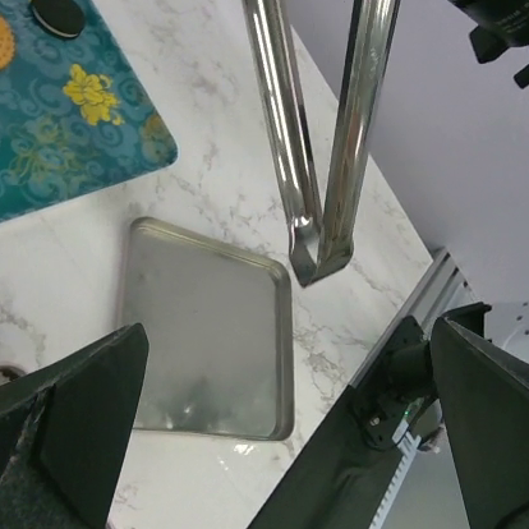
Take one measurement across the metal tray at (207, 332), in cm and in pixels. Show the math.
Physical size ≈ 18.5 cm
Edges: (205, 237), (205, 433)
Size in the image = 433 - 237 = 196 px
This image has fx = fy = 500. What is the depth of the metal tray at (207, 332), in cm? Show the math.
Distance = focal length · physical size / size in the image = 500 · 18.5 / 196 = 47.2 cm
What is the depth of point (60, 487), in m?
0.095
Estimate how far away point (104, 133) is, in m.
0.450
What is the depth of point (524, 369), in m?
0.102
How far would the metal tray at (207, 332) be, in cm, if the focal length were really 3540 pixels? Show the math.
Distance = focal length · physical size / size in the image = 3540 · 18.5 / 196 = 334.1 cm
